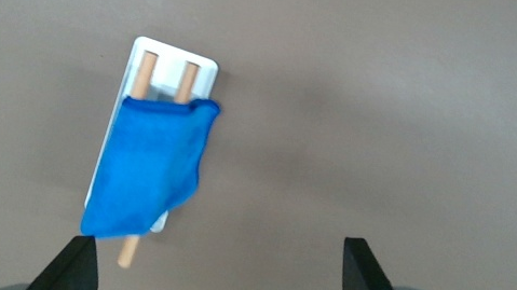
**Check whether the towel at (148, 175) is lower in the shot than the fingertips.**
Nope.

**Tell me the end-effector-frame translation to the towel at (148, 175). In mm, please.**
91 mm to the left, 34 mm down and 267 mm forward.

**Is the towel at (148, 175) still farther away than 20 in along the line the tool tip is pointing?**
Nope.

